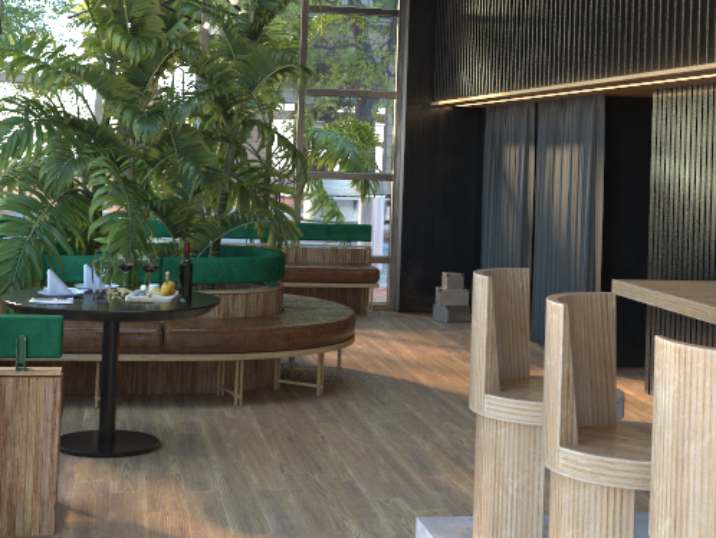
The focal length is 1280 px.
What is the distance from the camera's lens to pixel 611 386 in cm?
404

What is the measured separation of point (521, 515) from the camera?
14.6 ft

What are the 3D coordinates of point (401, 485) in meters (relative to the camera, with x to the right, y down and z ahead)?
(0.21, 0.99, 6.07)

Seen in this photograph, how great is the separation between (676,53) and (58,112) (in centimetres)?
400

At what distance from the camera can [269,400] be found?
26.1ft

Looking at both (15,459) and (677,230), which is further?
(677,230)

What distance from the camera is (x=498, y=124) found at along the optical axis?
11906mm

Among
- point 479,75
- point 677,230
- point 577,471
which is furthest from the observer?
point 479,75

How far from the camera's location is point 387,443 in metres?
6.91

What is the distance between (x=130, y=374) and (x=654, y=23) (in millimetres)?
3802

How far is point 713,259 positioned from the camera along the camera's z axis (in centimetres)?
764

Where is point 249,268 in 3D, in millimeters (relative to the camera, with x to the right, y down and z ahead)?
(-689, -11, 8174)

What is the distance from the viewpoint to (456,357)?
989cm

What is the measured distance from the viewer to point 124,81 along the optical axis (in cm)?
824

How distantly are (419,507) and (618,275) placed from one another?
4.37m

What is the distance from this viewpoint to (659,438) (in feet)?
9.99

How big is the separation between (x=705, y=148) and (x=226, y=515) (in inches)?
154

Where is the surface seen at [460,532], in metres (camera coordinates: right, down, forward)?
(0.38, 0.96, 4.84)

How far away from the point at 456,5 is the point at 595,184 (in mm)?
2967

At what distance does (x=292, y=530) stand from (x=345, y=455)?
1.32 m

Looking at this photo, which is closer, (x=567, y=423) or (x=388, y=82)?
(x=567, y=423)

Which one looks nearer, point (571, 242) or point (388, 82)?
point (571, 242)

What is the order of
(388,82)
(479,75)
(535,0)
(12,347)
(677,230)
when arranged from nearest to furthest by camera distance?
(12,347) → (677,230) → (535,0) → (479,75) → (388,82)
